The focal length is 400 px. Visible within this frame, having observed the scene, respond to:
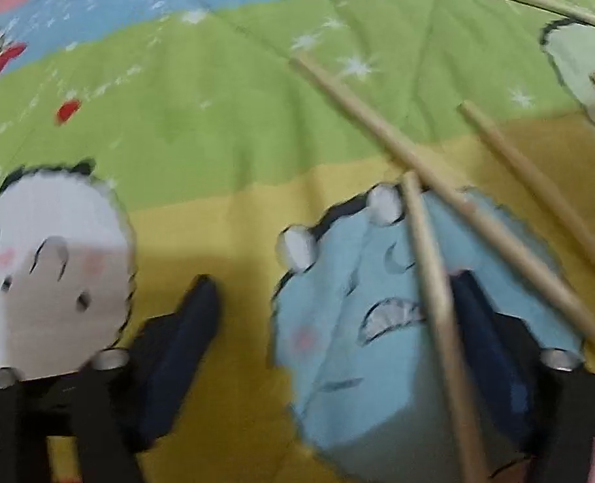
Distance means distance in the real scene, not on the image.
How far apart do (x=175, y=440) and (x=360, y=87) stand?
0.467ft

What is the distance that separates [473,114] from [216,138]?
99 mm

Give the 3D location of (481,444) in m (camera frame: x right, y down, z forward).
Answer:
(0.048, 0.058, 0.093)

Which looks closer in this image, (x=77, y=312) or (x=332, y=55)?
(x=77, y=312)

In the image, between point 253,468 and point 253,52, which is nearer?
point 253,468

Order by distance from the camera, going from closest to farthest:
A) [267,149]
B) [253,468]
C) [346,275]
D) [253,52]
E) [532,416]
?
[532,416] < [253,468] < [346,275] < [267,149] < [253,52]

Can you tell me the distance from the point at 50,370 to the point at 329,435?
0.093m

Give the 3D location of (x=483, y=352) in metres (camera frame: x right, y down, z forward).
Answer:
(0.044, 0.028, 0.087)

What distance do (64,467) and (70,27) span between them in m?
0.237

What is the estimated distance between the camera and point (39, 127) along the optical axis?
16.3cm

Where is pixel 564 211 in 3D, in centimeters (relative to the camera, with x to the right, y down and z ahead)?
(9.1, -0.7, 11.7)

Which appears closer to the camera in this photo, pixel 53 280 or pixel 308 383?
pixel 308 383

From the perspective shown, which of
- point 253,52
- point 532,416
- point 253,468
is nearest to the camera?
point 532,416

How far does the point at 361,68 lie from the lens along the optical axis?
15.6cm

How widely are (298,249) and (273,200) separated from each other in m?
0.020

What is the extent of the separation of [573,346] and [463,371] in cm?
3.7

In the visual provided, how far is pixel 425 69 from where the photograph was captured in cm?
15.2

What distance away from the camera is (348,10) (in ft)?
0.583

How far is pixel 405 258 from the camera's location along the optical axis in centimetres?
12.0

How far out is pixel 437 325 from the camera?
0.108m

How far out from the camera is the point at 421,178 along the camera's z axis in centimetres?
13.1

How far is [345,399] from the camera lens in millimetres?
104

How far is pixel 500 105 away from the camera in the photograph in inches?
5.47
